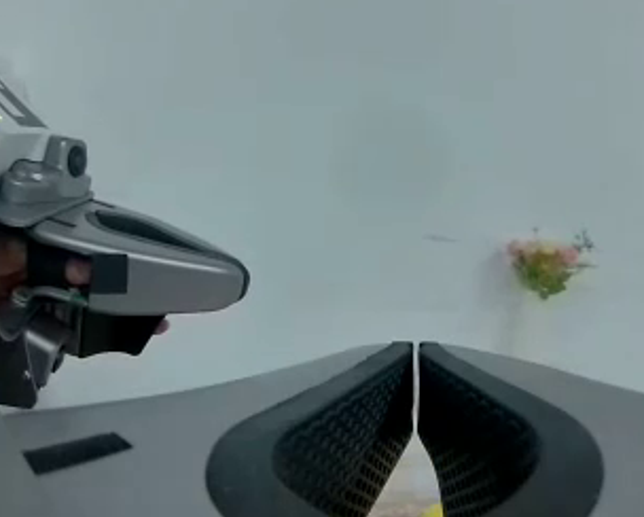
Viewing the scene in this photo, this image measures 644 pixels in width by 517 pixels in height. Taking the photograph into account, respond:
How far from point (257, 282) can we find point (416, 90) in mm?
564

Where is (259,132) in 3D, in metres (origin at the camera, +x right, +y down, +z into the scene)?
(-0.148, -0.268, 0.685)

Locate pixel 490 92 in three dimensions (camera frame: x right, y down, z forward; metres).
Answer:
(0.384, -0.389, 0.605)

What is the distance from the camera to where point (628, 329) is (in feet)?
2.21

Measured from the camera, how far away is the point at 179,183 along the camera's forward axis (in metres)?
0.72

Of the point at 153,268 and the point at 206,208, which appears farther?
the point at 206,208

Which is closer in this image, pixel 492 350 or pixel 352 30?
pixel 352 30

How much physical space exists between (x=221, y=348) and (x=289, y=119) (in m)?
0.54

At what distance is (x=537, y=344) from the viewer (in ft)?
2.30

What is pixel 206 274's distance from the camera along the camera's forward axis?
162mm

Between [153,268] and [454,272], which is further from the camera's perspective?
[454,272]

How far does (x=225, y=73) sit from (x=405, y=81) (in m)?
0.42

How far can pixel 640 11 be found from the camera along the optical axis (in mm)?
460

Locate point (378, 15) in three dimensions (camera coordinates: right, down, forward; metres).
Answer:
(0.098, -0.561, 0.602)

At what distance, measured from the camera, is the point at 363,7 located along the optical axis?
0.60 metres

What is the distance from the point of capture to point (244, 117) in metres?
0.68

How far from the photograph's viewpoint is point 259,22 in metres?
0.64

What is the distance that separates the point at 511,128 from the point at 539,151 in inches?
3.77

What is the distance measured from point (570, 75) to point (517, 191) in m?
0.37

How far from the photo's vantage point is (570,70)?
557 mm

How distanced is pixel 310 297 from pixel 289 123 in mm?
385
